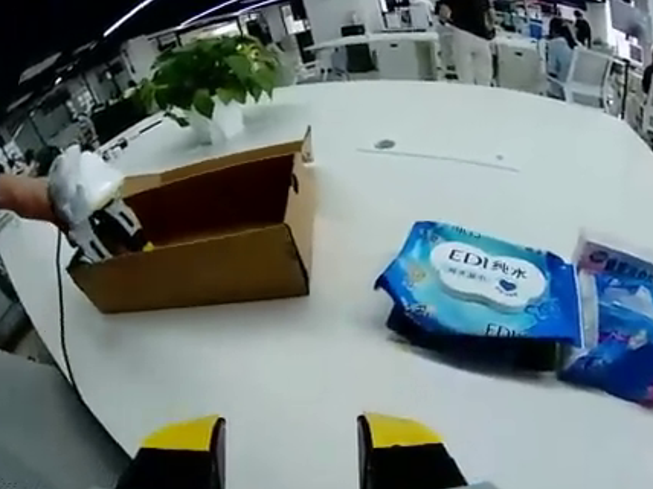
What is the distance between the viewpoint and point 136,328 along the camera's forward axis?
32.2 centimetres

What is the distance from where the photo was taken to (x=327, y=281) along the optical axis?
33.0cm

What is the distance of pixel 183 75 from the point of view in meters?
0.607

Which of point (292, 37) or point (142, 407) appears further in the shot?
point (292, 37)

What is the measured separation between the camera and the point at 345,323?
28.5 centimetres

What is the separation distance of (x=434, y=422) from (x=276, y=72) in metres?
0.868

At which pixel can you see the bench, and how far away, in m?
(411, 375), 0.234 m

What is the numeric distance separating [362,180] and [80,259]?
0.411 meters

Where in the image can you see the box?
(200, 238)

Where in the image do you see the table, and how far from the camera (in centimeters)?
[304, 375], 25.0 centimeters

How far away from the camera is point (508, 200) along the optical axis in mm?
386

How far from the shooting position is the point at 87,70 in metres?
3.880

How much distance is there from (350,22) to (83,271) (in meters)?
5.548

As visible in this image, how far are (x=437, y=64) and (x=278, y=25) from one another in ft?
12.042

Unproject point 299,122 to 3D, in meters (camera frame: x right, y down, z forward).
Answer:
(-0.060, -0.303, 0.755)

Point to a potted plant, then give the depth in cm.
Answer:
(211,78), 64.0 cm

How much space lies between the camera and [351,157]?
0.544m

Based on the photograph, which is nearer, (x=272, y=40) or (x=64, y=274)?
(x=64, y=274)

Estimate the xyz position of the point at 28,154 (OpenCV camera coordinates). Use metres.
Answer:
(-4.618, -1.637, 3.304)

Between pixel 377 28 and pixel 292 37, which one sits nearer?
pixel 377 28

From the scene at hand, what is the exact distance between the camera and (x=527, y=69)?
2022mm
